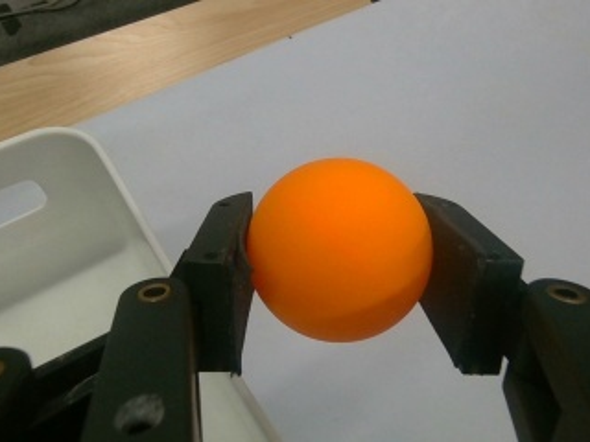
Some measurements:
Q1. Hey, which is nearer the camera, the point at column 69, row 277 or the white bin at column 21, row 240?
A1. white bin at column 21, row 240

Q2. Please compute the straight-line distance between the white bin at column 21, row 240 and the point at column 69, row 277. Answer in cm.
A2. 4.2

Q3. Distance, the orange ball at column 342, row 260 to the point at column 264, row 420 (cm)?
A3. 7.6

